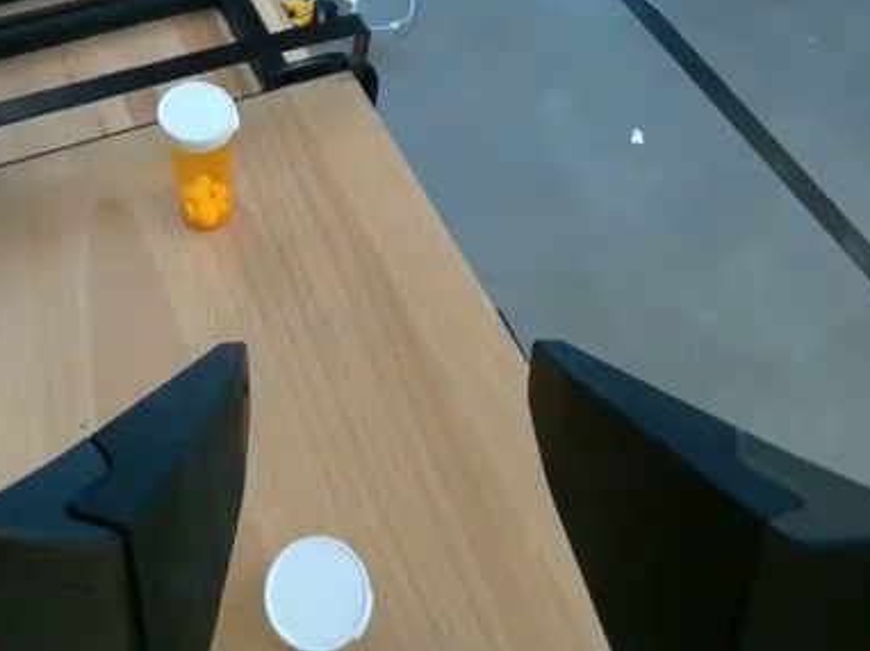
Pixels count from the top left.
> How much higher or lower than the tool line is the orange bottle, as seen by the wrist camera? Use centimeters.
1.0 centimeters up
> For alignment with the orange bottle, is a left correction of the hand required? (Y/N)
Y
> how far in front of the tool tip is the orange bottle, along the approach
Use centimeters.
15.2 centimeters
